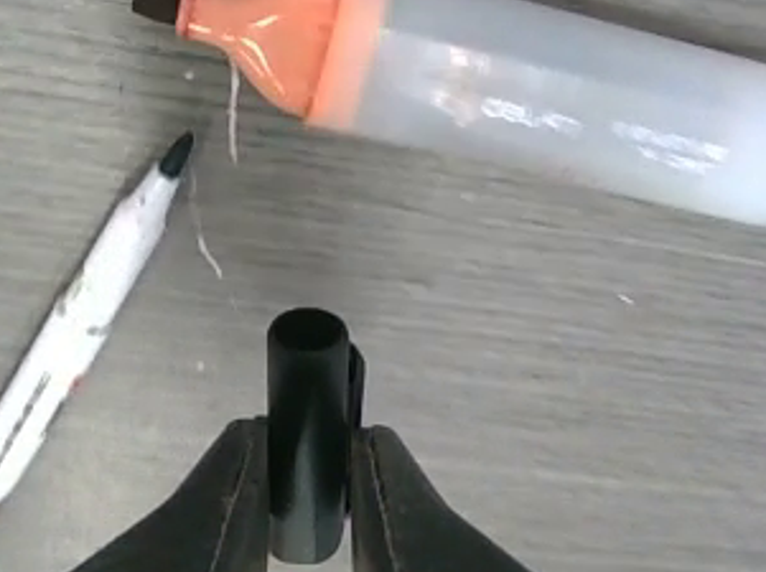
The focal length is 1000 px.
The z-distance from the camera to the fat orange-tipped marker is 136 mm.
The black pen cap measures 12 mm across.
